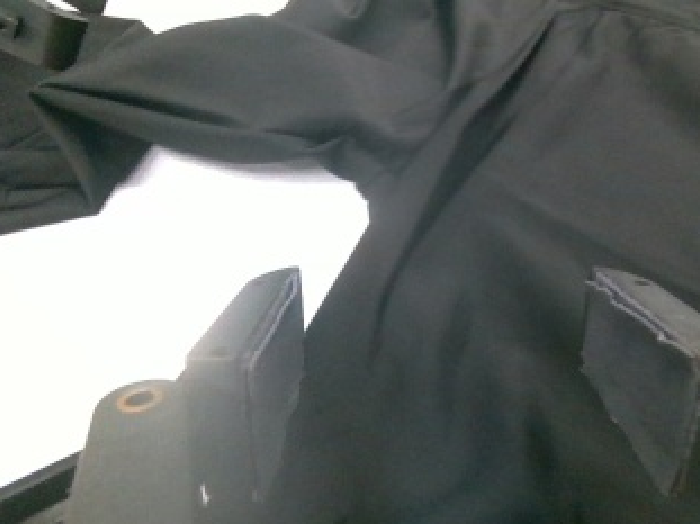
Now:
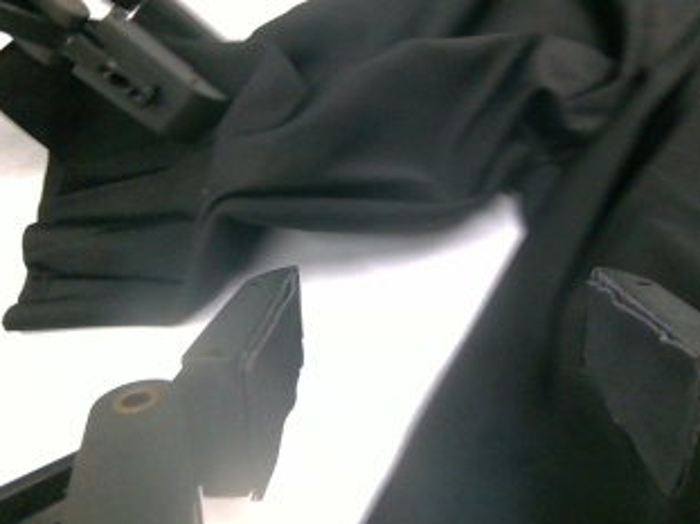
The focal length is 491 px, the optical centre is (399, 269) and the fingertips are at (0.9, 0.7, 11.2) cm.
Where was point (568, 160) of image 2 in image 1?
[401, 167]
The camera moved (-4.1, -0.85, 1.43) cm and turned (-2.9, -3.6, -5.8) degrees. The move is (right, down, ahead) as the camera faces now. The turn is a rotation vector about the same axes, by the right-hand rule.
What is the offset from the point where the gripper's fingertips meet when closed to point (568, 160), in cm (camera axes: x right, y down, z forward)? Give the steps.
Same point in image 1: (401, 167)
Lens distortion: small
With the camera's turn undone = (401, 167) rotated by (2.9, 3.6, 5.8) degrees = (444, 143)
Parallax in x = 444 - 568 = -124 px
Pixels from centre = 444 - 399 = 45 px
Depth = (focal length × move right - pixels from centre × move ahead) / parallax = (491 × (-4.1) - 45 × 1.43) / (-124) = (-2013.1 - 64.35) / (-124) = -2077.45 / (-124) = 16.8 cm
Right of the camera = (x - centre x) × depth / focal length = (568 - 399) × 16.8 / 491 = 5.8 cm
Down from the camera = (y - centre y) × depth / focal length = (160 - 269) × 16.8 / 491 = -3.7 cm
Offset = (right, down, depth) - fingertips = (5.8, -3.7, 16.8) - (0.9, 0.7, 11.2) = (4.9, -4.4, 5.6) cm
Between the fingers? no
